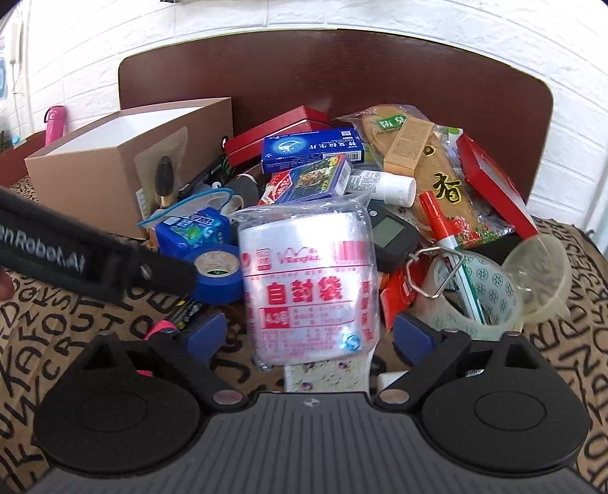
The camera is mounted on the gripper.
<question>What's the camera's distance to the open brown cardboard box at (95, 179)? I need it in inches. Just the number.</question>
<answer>10.1</answer>
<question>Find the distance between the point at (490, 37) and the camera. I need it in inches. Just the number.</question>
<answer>11.7</answer>
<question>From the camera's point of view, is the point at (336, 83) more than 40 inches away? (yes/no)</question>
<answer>no</answer>
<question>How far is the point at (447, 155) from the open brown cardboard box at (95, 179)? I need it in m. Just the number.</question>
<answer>0.406</answer>
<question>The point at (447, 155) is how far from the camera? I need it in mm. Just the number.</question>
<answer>279</answer>
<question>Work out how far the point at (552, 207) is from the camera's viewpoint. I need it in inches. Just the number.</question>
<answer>16.3</answer>
